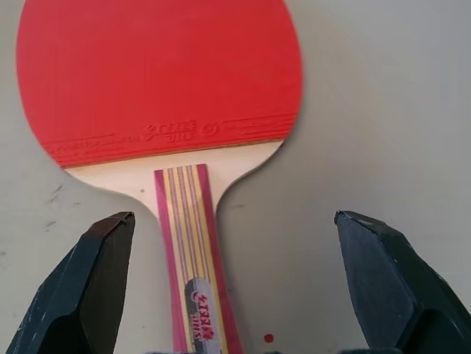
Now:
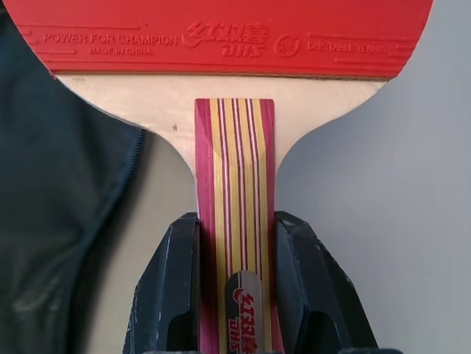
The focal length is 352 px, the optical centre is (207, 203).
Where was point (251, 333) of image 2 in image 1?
moved
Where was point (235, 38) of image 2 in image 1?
moved
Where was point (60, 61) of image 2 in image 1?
moved
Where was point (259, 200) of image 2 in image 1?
moved
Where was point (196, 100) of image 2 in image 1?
moved
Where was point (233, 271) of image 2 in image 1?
moved
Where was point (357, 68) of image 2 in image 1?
moved
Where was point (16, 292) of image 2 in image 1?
out of view
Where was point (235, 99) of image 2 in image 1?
moved
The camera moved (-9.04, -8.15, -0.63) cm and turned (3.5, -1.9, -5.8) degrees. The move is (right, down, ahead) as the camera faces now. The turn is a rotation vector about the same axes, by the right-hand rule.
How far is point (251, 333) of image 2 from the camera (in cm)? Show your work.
In image 1: it moved, so can't triangulate
Depth ≈ 10.7 cm
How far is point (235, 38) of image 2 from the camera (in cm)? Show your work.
In image 1: it moved, so can't triangulate
Depth ≈ 10.5 cm
